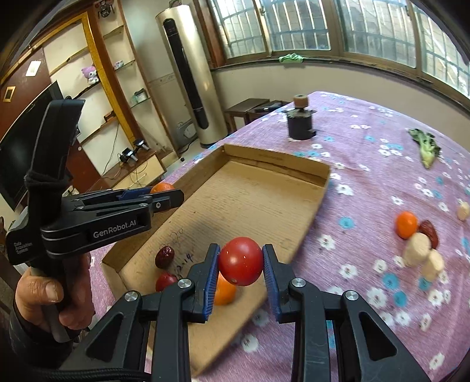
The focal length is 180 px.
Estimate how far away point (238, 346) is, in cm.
13.5
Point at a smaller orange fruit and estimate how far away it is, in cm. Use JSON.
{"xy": [226, 291], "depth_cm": 15.6}
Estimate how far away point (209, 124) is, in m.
1.841
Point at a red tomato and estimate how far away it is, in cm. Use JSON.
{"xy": [240, 257], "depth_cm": 10.2}
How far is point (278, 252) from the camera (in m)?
0.199
